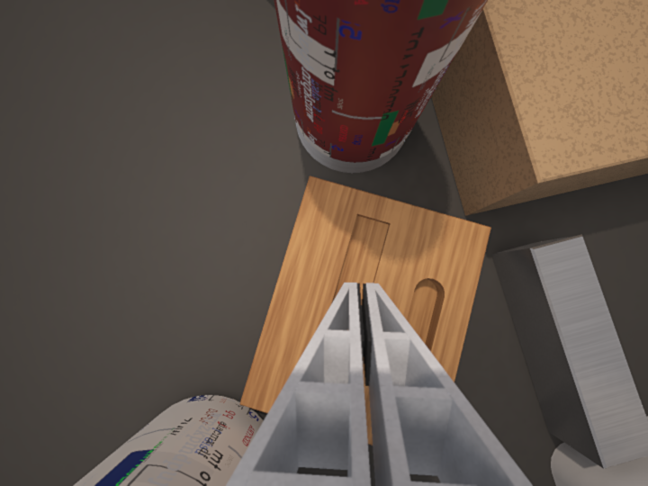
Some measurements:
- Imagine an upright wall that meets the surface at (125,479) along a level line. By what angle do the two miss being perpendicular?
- 90°
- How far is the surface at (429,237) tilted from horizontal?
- 0°
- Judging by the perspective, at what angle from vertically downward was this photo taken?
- 6°
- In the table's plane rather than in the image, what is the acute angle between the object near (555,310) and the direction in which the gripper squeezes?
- 74°
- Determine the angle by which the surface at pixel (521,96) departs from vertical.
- 90°
